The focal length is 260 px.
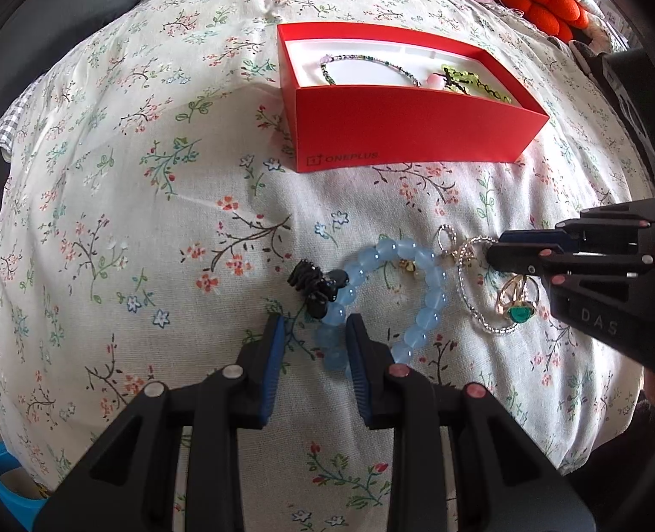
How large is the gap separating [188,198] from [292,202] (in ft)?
0.19

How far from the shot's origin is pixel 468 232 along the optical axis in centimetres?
14.0

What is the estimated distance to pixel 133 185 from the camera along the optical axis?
129 millimetres

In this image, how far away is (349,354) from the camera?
0.10 meters

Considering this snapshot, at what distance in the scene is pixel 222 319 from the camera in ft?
0.37

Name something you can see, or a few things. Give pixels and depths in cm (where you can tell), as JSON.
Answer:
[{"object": "floral cloth", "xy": [153, 201], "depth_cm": 12.6}, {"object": "black charm", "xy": [312, 286], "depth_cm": 11.4}, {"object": "red box", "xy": [410, 129], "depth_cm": 12.2}, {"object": "blue bead bracelet", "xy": [427, 295]}, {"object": "green stone", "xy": [518, 308], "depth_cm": 12.0}, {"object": "clear bead bracelet", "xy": [473, 303]}]

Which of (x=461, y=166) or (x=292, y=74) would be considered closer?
(x=292, y=74)

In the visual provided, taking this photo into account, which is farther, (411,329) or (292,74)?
(411,329)

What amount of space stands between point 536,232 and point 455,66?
0.457ft

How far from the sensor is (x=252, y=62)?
167 millimetres

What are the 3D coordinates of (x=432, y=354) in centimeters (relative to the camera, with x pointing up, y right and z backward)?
(-4.4, 5.3, -11.9)

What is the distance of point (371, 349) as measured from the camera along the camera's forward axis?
0.09m

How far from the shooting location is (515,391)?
0.361 feet

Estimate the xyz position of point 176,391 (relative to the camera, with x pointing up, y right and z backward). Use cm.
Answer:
(-4.0, -4.6, -6.5)

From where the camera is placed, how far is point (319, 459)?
0.10 m

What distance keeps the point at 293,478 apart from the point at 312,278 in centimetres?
9.6

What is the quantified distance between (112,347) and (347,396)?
0.405 ft

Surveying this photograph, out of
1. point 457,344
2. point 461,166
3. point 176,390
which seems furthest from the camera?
point 461,166
